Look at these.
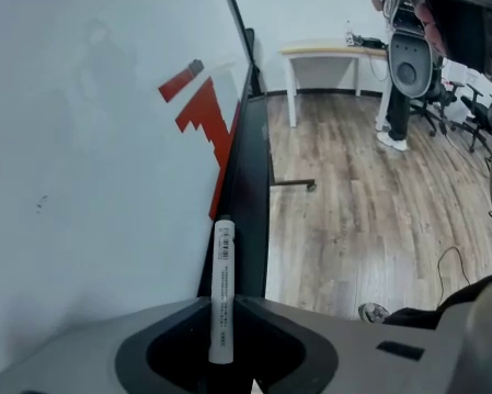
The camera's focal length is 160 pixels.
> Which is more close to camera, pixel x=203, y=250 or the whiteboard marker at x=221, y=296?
the whiteboard marker at x=221, y=296
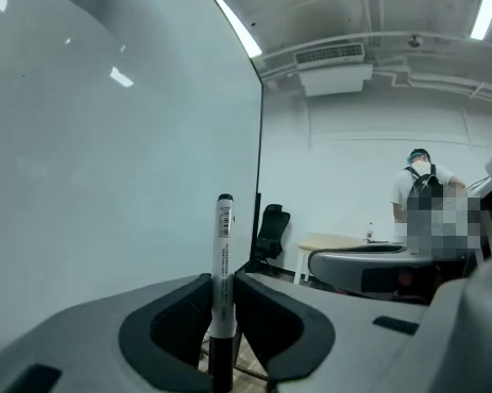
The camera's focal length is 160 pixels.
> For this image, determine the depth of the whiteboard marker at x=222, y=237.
11.1 cm
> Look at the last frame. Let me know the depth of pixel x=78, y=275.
12.3 cm
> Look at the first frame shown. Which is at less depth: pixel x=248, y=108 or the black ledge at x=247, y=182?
the black ledge at x=247, y=182
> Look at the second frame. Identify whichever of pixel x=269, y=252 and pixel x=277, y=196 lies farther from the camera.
pixel x=277, y=196
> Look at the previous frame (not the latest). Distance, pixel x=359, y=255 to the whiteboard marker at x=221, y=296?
105.1 cm
